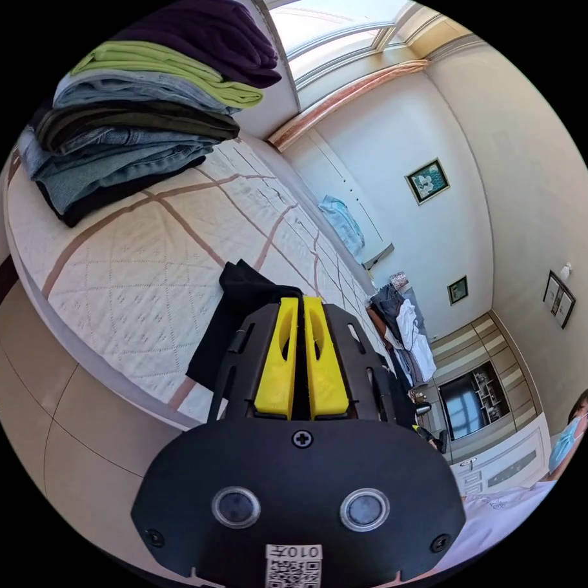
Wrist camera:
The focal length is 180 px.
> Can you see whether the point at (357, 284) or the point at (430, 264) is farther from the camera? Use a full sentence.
Measured from the camera, the farther of the point at (357, 284) and the point at (430, 264) is the point at (430, 264).
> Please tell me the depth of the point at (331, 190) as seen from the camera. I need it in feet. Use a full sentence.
Relative to the camera, the point at (331, 190) sits at a depth of 7.1 ft.
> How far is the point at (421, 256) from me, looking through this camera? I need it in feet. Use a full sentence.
From the lens, the point at (421, 256) is about 8.5 ft away.
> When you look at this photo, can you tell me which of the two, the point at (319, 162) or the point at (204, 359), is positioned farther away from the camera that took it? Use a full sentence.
Looking at the point at (319, 162) and the point at (204, 359), the one further back is the point at (319, 162).
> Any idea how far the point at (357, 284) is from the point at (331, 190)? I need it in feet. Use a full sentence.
Measured point to point, the point at (357, 284) and the point at (331, 190) are 5.2 ft apart.
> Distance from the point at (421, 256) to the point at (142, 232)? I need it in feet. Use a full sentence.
From the point at (142, 232) to the point at (421, 256) it is 11.3 ft.
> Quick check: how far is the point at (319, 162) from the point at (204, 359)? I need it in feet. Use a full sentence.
The point at (319, 162) and the point at (204, 359) sit about 8.4 ft from each other.
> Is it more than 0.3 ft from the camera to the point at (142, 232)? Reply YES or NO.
YES
